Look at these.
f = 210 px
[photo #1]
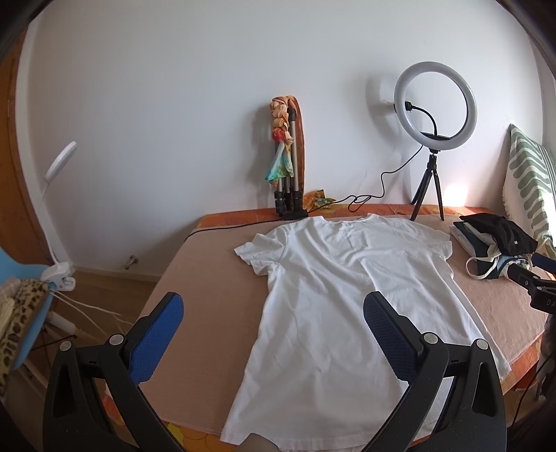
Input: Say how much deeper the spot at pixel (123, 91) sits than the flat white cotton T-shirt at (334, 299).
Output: Approximately 0.148m.
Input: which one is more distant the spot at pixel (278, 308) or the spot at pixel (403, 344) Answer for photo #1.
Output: That's the spot at pixel (278, 308).
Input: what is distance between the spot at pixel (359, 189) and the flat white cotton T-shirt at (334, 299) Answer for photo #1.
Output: About 0.424m apart.
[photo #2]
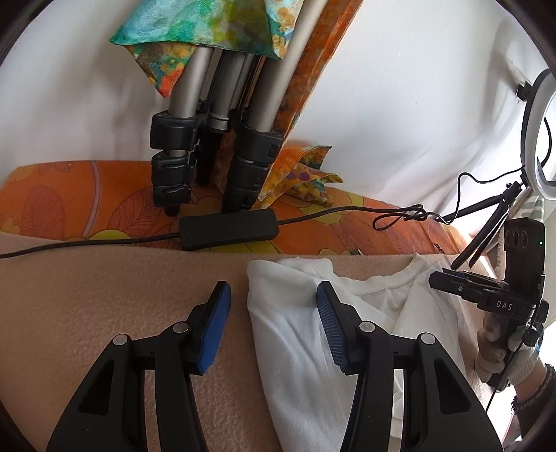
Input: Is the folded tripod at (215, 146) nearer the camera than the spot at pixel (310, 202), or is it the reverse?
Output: Looks like the folded tripod at (215, 146).
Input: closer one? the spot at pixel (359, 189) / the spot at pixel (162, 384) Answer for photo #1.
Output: Going with the spot at pixel (162, 384).
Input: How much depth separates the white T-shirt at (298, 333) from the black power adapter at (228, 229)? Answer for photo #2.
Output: It's 0.035m deeper.
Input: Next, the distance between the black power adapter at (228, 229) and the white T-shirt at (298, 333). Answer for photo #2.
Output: Estimated: 0.082m.
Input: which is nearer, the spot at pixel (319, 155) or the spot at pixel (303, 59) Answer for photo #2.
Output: The spot at pixel (303, 59) is nearer.
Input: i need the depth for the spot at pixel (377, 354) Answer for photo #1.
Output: It's about 0.234m away.
